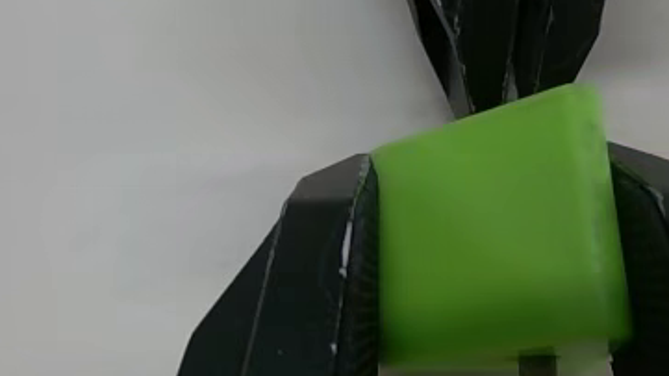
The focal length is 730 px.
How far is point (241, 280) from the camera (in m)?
0.069
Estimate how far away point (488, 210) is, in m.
0.081
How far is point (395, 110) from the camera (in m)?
0.111
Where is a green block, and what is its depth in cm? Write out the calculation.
Location: (501, 258)
Edge pixels: (486, 113), (508, 359)
Apparent size = sqrt((508 - 486)^2 + (359 - 113)^2) = 247 px
Physical size: about 2.8 cm
Distance = focal length * physical size / apparent size = 730 * 2.8 / 247 = 8.3 cm
